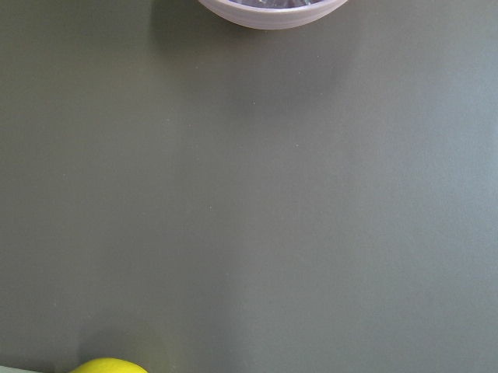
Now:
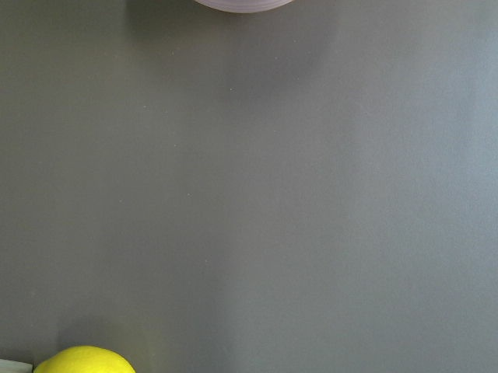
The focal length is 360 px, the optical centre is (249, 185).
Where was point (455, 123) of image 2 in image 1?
[477, 140]
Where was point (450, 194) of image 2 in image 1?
[471, 210]
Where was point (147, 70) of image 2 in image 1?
[172, 84]
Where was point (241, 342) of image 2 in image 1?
[263, 355]
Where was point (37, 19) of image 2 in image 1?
[64, 32]
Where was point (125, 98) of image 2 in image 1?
[150, 111]
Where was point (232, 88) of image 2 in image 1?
[256, 103]
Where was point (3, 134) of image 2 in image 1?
[29, 146]
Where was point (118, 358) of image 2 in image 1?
[140, 370]
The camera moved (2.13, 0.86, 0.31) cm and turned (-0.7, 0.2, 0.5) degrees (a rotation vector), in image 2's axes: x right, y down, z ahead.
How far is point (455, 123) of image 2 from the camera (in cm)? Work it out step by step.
Match in image 1: (477, 140)
Lens distortion: small
Corrected for the turn = (477, 140) rotated by (0.7, -0.2, -0.5) degrees = (475, 134)
Parallax in x = 475 - 455 = 20 px
Pixels from centre = 475 - 249 = 226 px
Depth = (focal length × move right - pixels from centre × move ahead) / parallax = (360 × 2.13 - 226 × 0.31) / 20 = (766.8 - 70.06) / 20 = 696.74 / 20 = 34.8 cm
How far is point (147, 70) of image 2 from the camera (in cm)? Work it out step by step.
Match in image 1: (172, 84)
Lens distortion: small
Corrected for the turn = (172, 84) rotated by (0.7, -0.2, -0.5) degrees = (170, 80)
Parallax in x = 170 - 147 = 23 px
Pixels from centre = 170 - 249 = -79 px
Depth = (focal length × move right - pixels from centre × move ahead) / parallax = (360 × 2.13 - (-79) × 0.31) / 23 = (766.8 - (-24.49)) / 23 = 791.29 / 23 = 34.4 cm
